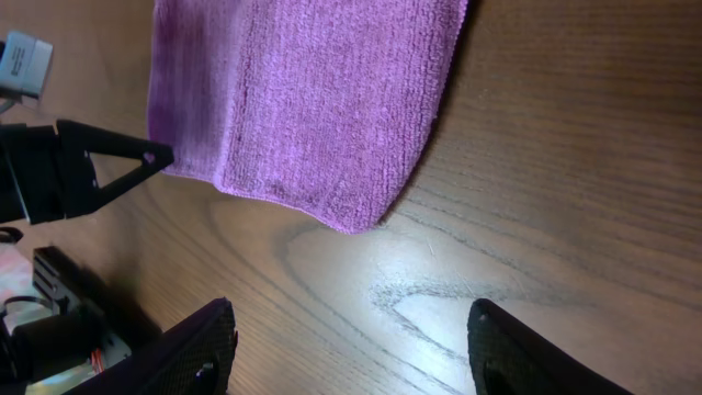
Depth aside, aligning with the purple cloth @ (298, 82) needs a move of 1.4 inches left and 1.5 inches up.
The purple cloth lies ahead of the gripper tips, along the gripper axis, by 7.7 inches.
